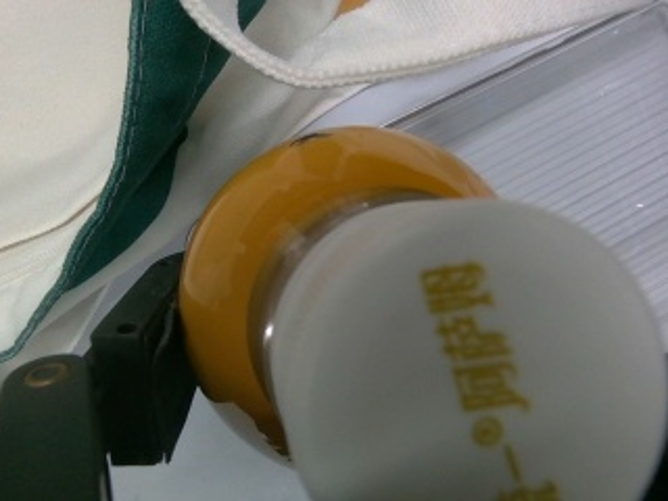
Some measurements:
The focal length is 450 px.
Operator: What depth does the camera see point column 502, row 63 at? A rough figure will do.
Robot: Around 21 centimetres.
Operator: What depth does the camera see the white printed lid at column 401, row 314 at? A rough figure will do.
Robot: Around 5 centimetres.
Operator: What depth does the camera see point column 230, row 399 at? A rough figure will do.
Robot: Around 9 centimetres.
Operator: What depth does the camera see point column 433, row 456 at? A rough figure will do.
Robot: Around 5 centimetres.
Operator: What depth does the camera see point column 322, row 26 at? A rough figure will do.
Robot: Around 15 centimetres.
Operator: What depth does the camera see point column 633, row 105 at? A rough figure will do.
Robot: Around 23 centimetres.
